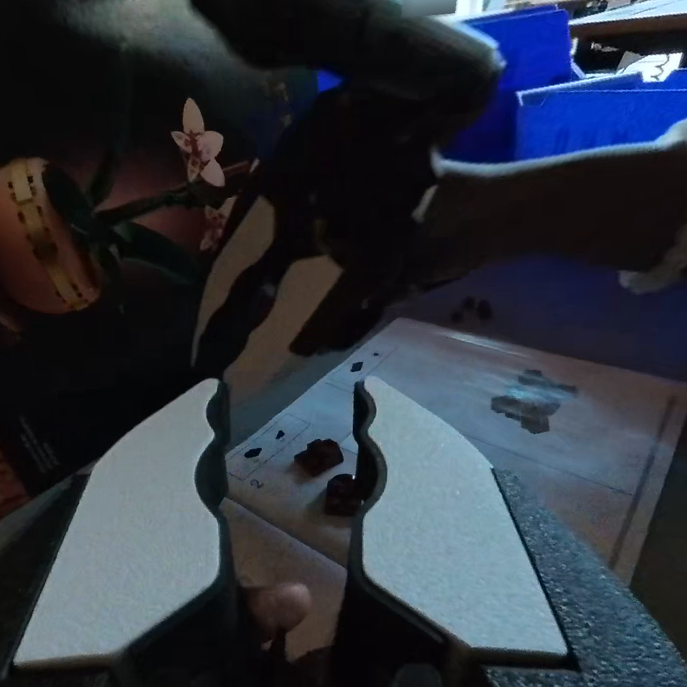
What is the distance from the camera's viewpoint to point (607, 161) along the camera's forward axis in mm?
235

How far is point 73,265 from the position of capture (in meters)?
0.211

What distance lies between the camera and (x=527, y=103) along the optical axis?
0.476 metres

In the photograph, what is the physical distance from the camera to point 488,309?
36.3 centimetres

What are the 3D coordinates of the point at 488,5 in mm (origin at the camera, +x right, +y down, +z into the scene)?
(1354, -3223, 5550)

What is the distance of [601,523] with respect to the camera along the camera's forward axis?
202 mm

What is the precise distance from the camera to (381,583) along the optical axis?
0.067 meters

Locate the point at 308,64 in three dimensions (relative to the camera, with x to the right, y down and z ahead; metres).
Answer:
(-0.013, -0.082, 0.163)

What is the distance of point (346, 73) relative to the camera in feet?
0.564

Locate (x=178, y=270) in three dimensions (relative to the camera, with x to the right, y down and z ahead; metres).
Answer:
(-0.089, -0.036, 0.258)

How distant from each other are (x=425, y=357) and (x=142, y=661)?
27.4 cm

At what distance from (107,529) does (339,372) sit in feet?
0.775

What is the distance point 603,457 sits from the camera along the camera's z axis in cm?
23.5

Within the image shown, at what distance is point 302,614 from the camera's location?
161 millimetres
